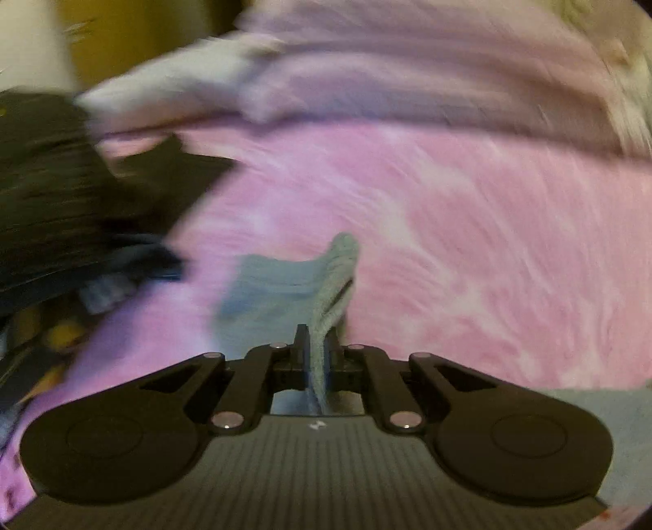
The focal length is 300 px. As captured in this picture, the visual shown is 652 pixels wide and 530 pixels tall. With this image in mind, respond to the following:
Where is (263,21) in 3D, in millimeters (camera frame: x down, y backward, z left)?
(-403, -386, 90)

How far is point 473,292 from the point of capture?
236mm

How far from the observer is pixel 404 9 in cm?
34.4

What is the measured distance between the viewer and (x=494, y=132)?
0.425 m

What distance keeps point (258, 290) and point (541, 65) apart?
583mm

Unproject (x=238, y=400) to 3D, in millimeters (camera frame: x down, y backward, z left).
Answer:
(33, -69, 20)

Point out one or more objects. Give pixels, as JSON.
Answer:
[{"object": "grey pants", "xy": [330, 285]}]

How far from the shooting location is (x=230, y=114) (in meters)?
0.526

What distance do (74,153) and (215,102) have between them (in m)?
0.412

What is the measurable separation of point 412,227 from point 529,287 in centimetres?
12.9

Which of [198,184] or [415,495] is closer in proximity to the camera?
[415,495]

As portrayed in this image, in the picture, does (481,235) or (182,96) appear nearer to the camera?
(481,235)

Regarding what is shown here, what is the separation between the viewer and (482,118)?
43.8 cm

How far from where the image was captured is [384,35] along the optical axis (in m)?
0.382

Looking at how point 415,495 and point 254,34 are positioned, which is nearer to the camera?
point 415,495

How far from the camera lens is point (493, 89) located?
40.0cm

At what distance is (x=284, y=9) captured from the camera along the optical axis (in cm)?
37.0

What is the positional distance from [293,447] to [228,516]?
0.83 inches
